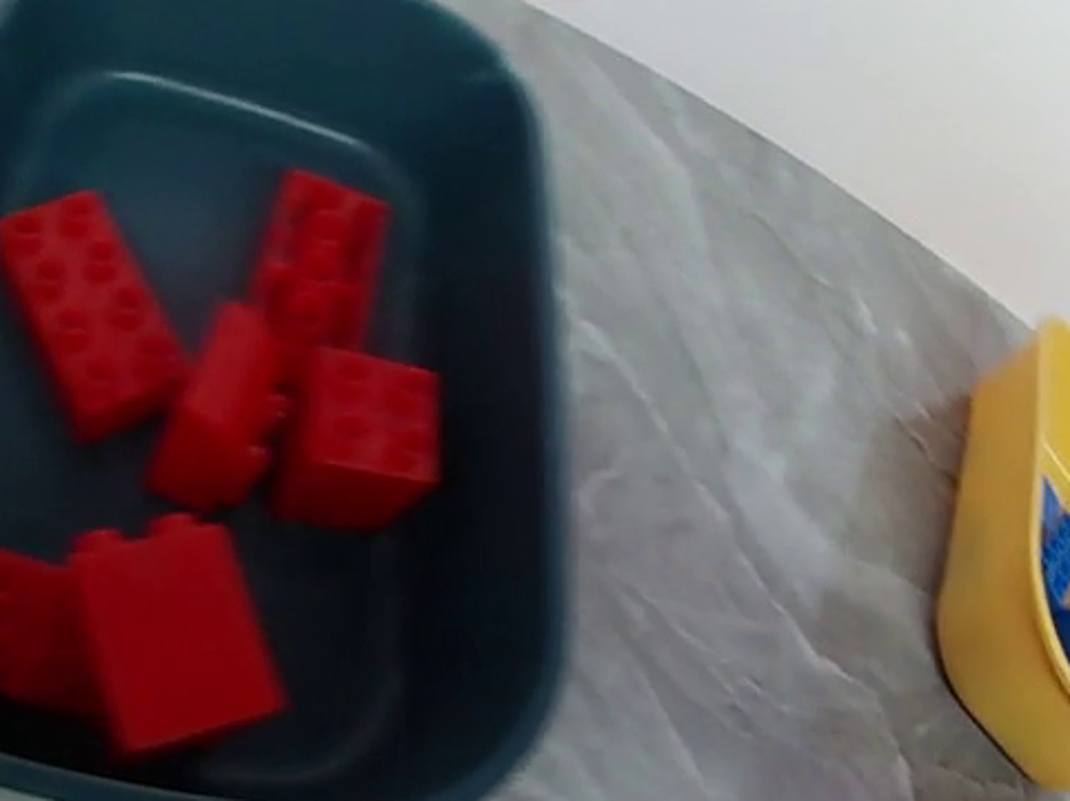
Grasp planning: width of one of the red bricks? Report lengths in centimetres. 3.7 centimetres
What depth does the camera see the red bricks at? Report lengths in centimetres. 22.6 centimetres
